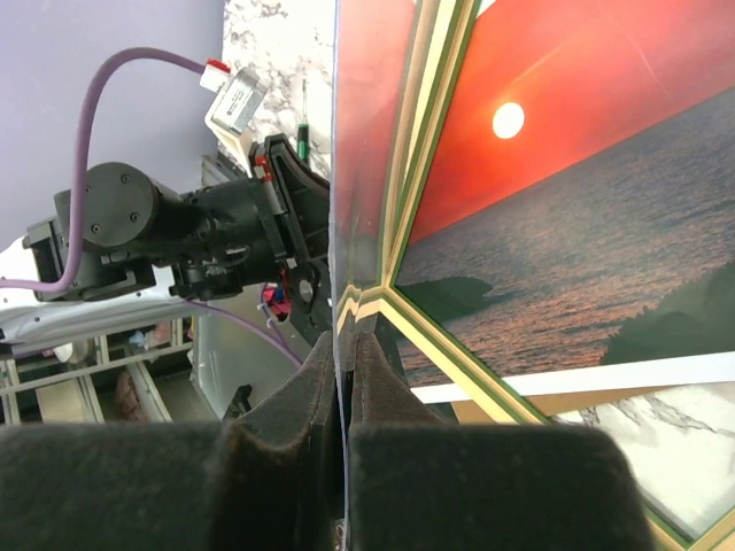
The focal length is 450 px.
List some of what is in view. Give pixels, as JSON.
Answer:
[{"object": "clear sheet", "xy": [358, 138]}]

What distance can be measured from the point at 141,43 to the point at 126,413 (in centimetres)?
276.4

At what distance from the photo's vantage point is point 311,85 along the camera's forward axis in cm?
51.2

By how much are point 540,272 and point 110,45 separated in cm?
66.0

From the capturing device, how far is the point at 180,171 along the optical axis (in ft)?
2.59

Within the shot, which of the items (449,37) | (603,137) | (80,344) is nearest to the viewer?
(603,137)

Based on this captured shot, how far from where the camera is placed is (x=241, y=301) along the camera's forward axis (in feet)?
2.53

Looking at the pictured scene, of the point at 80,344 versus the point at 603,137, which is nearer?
the point at 603,137

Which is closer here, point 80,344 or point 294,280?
point 294,280

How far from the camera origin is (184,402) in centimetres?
263.4

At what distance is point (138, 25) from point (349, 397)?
74.5cm

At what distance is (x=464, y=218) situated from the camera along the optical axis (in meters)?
0.37

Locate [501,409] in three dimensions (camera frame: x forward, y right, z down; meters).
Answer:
(0.358, 0.104, 0.105)

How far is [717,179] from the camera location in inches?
9.35

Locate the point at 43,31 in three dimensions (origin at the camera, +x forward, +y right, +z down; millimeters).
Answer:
(579, -425, -320)

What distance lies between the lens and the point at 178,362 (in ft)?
9.15

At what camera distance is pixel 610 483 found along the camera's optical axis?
0.03 m
